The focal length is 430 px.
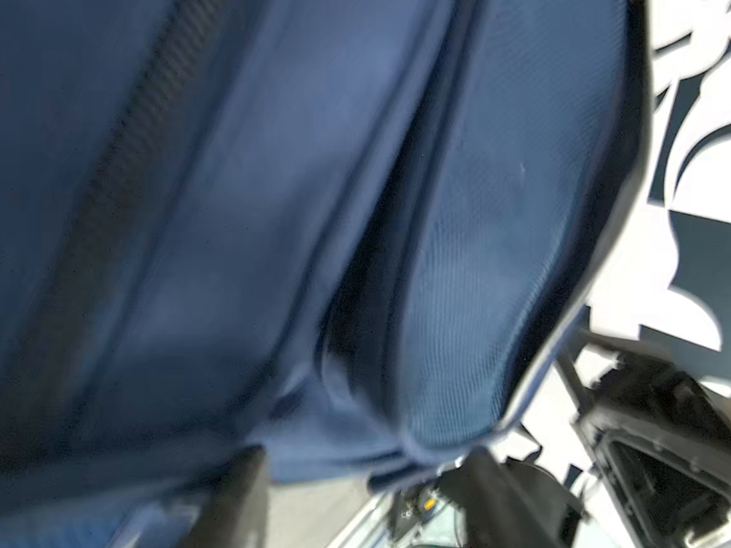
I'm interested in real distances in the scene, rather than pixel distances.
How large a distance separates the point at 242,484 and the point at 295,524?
260 mm

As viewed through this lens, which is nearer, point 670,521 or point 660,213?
point 670,521

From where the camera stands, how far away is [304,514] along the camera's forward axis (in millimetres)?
315

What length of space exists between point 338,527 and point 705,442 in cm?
27.3

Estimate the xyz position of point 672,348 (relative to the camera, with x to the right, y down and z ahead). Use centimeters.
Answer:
(44.8, 9.9, 64.7)

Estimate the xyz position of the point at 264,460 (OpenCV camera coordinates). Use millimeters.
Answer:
(-21, 35, 90)

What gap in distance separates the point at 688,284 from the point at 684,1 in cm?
36.2

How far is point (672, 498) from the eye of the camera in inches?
8.21

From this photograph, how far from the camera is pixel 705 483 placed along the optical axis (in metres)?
0.199

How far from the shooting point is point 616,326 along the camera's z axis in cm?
68.1

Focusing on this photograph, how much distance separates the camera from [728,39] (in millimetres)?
535

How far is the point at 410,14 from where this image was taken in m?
0.080

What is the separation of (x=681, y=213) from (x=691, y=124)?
4.49 inches

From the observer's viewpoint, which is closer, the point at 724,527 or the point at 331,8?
the point at 331,8

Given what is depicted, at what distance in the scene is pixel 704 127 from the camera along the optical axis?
1.866ft

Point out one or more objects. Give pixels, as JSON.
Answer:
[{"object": "bag", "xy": [199, 164]}]

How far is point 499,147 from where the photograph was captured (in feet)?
0.369
